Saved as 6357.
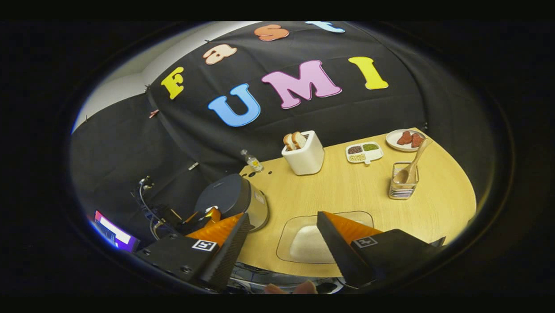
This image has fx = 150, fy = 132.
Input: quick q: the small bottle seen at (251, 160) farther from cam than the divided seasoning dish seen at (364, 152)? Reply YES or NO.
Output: YES
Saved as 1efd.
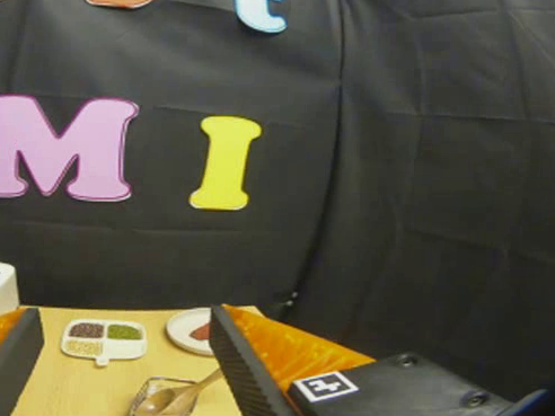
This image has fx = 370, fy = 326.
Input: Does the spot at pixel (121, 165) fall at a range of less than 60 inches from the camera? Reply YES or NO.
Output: YES
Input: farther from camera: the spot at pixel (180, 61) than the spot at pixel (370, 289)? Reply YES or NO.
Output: NO
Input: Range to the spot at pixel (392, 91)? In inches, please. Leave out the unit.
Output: 40.2
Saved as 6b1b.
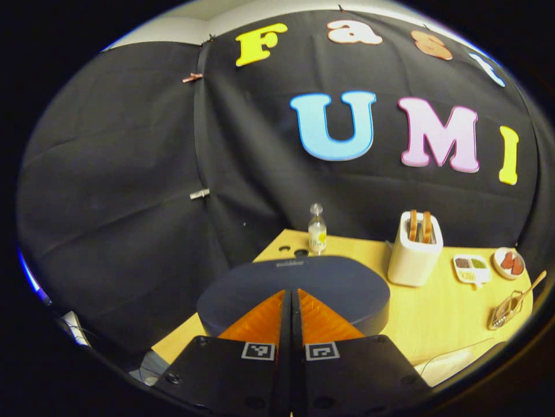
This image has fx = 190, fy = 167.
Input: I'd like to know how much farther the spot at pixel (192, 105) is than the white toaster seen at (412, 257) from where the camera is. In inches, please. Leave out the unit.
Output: 17.0
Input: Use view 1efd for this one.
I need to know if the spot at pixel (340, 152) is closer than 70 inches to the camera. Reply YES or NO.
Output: YES
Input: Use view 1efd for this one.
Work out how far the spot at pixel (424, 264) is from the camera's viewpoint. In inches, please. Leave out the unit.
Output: 38.5
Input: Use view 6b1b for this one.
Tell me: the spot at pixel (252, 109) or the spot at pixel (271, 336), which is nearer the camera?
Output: spot at pixel (271, 336)
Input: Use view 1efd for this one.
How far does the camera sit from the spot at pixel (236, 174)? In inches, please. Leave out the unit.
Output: 36.8
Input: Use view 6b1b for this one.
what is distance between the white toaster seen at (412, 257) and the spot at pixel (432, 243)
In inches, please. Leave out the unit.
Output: 2.8
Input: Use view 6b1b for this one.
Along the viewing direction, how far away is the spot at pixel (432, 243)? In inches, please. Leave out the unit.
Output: 14.0
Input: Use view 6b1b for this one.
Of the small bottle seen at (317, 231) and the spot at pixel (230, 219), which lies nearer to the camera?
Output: small bottle seen at (317, 231)
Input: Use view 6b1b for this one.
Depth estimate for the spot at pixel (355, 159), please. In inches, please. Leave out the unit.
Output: 24.6
